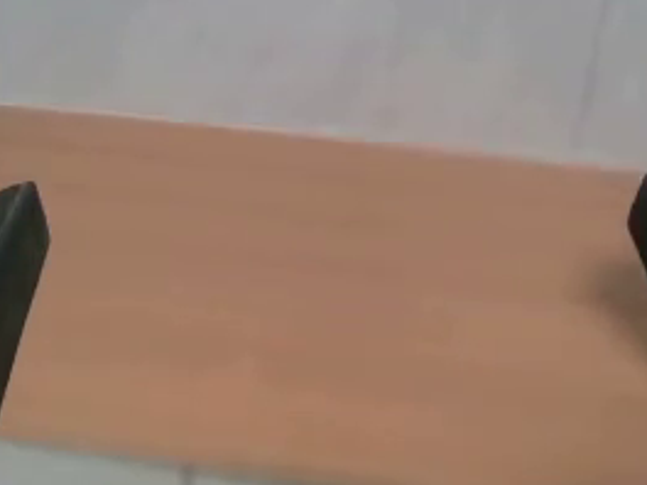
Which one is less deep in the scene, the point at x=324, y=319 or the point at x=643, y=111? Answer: the point at x=324, y=319
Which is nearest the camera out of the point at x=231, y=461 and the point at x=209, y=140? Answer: the point at x=231, y=461
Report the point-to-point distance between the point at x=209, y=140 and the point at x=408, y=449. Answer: 59.7 cm
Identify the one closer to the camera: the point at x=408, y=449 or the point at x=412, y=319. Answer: the point at x=408, y=449
